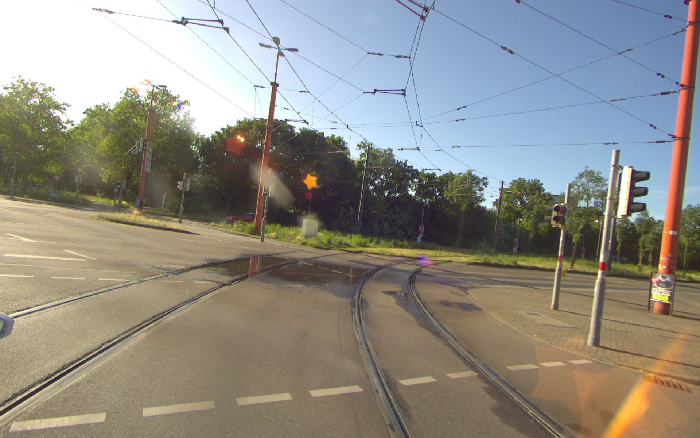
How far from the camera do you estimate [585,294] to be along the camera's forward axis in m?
15.1

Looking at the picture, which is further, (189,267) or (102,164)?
(102,164)

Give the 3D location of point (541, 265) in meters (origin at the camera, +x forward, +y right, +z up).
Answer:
(27.50, 14.54, -2.67)

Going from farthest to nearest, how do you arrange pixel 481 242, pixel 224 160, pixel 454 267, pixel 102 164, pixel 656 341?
pixel 481 242, pixel 102 164, pixel 224 160, pixel 454 267, pixel 656 341

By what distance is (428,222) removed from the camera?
205ft

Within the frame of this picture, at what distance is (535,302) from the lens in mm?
11388

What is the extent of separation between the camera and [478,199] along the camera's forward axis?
40.6 m

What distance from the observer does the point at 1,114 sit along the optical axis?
141 feet

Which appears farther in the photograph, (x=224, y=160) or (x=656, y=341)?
(x=224, y=160)

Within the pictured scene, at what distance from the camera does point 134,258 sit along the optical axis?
9.55 m

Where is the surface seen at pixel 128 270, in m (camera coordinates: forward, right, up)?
(7.88, -4.89, -0.88)

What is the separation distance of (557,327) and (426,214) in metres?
53.9

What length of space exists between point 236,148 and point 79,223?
91.7ft

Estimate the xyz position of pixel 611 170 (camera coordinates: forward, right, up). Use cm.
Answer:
(648, 469, 102)

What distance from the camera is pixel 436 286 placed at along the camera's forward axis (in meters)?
12.4

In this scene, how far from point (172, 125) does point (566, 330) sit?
5997cm

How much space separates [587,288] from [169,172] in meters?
56.3

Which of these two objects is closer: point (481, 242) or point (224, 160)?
point (224, 160)

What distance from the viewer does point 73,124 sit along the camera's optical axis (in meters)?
50.1

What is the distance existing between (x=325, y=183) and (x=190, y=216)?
17219mm

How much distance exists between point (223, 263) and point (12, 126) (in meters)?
50.0

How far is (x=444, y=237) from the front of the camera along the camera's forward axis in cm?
5920

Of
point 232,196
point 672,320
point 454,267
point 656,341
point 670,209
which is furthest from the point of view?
point 232,196
